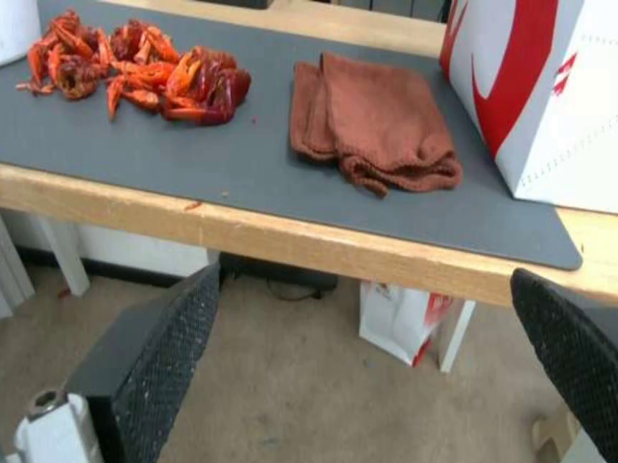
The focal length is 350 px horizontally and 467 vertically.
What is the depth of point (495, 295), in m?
0.237
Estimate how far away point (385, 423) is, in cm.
100.4
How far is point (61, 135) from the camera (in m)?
0.280
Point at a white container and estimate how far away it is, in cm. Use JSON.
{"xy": [20, 31], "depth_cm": 36.8}
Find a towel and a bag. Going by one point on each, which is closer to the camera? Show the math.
Towel: at (370, 117), depth ≈ 33.5 cm
Bag: at (398, 317), depth ≈ 107.6 cm
Depths: 33.5 < 107.6
Closer: towel
